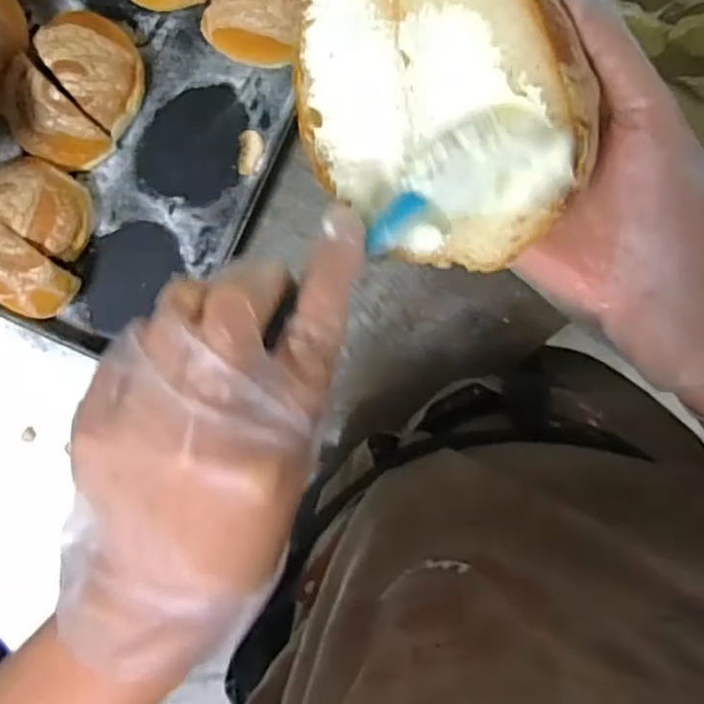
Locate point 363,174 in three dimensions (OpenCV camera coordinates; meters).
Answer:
(0.005, -0.078, 0.276)

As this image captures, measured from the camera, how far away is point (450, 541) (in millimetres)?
332

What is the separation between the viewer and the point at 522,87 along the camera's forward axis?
0.229 metres

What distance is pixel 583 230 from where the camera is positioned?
0.274 m

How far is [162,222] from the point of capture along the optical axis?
63.2cm

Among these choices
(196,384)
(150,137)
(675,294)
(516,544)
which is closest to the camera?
(196,384)

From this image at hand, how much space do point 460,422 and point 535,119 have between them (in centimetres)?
31.9

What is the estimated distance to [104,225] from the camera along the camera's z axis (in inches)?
24.77

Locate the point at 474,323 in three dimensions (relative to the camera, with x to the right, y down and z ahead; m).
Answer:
(0.114, -0.032, 0.636)

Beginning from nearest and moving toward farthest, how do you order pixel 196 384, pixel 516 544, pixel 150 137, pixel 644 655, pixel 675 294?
pixel 196 384, pixel 644 655, pixel 675 294, pixel 516 544, pixel 150 137

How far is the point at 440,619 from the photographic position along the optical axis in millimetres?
268

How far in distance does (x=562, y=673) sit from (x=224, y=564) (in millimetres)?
109

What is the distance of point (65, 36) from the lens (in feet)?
1.790

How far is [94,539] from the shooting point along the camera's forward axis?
0.796 feet

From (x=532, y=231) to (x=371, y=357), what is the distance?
1.357ft

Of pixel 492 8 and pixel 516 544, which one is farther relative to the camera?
pixel 516 544

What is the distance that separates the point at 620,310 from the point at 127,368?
7.50 inches

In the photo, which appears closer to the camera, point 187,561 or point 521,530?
point 187,561

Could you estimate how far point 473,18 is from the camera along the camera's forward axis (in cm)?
23.0

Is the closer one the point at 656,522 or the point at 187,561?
the point at 187,561

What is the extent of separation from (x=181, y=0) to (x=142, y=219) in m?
0.216

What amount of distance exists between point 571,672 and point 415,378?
17.05 inches

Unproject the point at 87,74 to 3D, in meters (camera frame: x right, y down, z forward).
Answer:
(-0.244, -0.256, 0.556)
